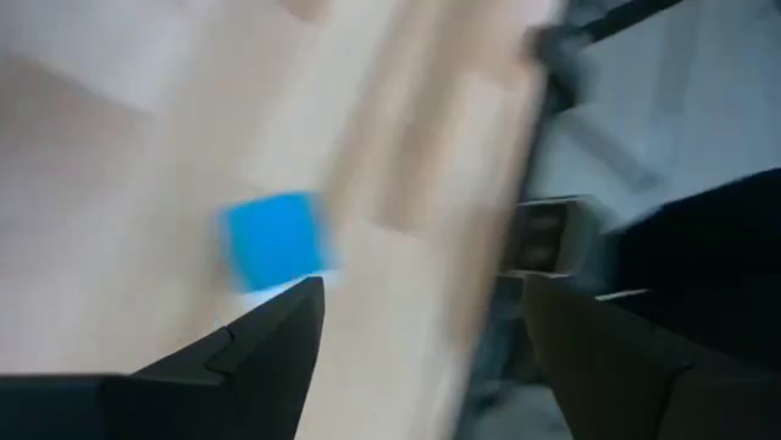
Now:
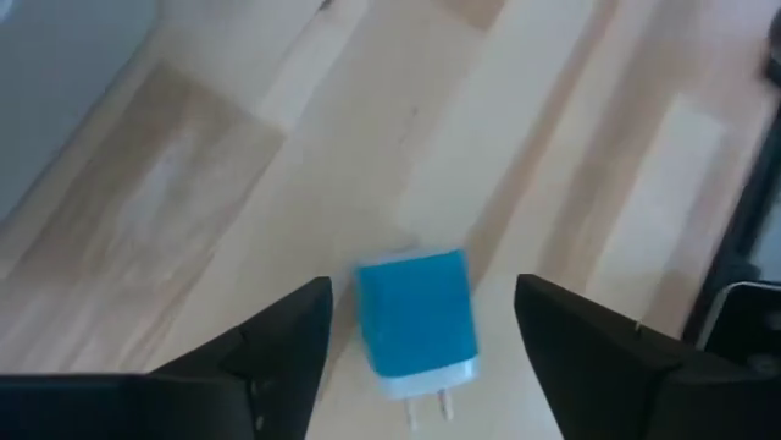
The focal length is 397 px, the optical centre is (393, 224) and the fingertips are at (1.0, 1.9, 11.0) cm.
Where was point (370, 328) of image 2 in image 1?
[237, 256]
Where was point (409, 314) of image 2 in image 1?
[268, 240]
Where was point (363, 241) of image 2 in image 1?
[224, 197]
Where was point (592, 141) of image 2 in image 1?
[408, 106]
